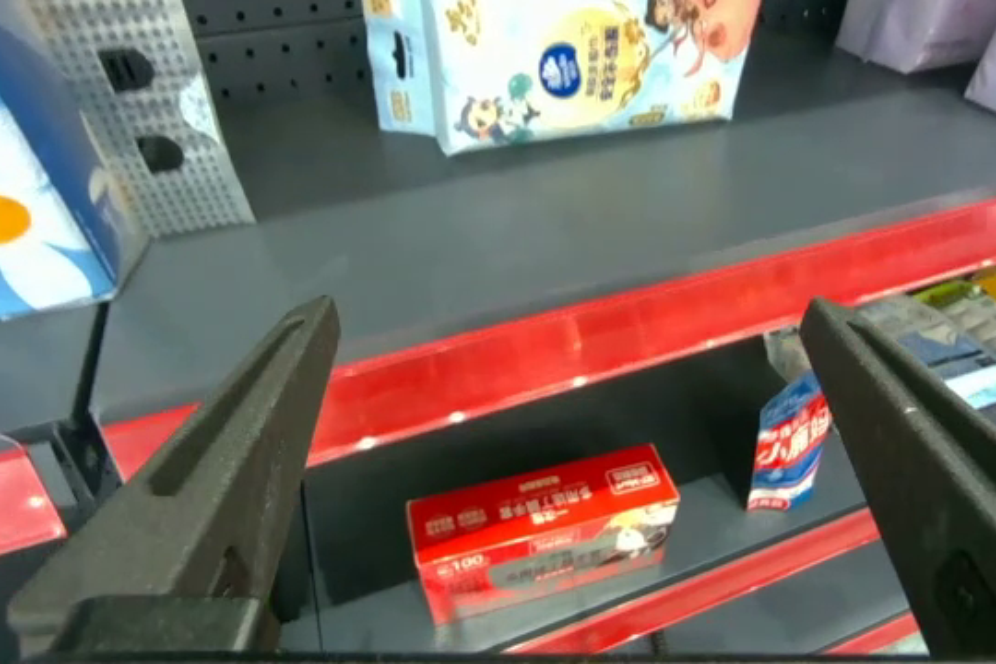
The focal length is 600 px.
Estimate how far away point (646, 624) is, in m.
0.607
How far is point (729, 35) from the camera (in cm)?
37.8
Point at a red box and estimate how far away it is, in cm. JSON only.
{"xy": [539, 535], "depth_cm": 51.7}
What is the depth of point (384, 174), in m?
0.378
